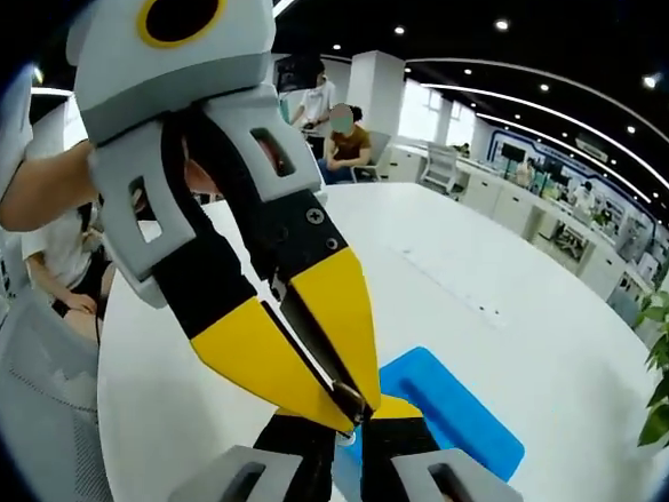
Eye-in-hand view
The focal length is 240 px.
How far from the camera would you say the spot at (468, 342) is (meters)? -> About 0.297 m from the camera.
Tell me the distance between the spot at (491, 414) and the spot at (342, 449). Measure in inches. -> About 5.8 in.
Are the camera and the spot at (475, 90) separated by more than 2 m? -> yes
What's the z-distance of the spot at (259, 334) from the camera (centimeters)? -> Roughly 6.1 cm.
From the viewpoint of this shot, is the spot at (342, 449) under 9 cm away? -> no
